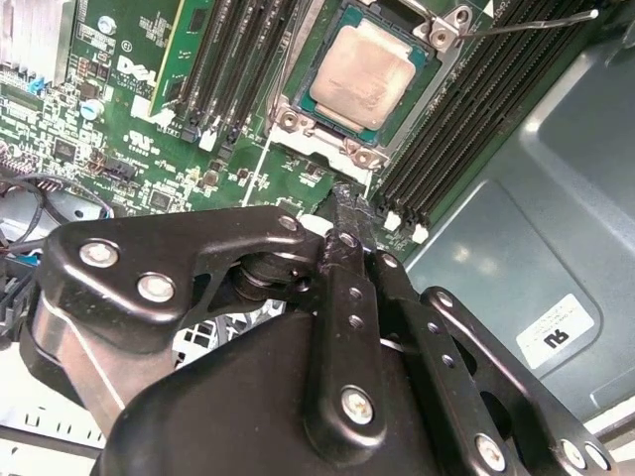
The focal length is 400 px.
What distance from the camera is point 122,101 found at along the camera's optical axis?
20.9cm

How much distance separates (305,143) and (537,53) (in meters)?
0.125

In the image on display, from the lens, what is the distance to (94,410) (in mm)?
64

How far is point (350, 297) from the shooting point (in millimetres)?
90

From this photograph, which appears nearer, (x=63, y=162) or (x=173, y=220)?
(x=173, y=220)

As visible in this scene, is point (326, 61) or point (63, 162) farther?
point (63, 162)

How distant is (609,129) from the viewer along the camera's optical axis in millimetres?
169

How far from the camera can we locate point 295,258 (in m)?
0.108

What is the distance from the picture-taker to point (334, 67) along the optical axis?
191mm

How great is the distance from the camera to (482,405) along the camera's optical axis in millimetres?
76

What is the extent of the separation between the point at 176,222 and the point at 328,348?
44mm

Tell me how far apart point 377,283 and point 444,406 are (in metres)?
0.047

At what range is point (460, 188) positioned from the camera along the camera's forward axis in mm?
240

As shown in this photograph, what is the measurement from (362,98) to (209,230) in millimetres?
136

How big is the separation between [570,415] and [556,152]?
141mm

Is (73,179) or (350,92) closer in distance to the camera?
(350,92)

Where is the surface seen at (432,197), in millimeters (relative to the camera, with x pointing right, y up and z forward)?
(71, 23, 238)

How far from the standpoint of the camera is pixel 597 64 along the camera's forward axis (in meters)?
0.189

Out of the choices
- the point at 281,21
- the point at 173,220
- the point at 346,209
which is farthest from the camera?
the point at 281,21

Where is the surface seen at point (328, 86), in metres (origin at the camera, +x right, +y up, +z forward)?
(0.007, 0.075, 0.196)

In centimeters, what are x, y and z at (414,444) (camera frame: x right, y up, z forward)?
(1.7, -3.6, 6.8)

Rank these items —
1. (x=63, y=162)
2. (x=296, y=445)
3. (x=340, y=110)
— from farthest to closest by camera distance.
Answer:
(x=63, y=162), (x=340, y=110), (x=296, y=445)

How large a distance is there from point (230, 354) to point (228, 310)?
0.037 m
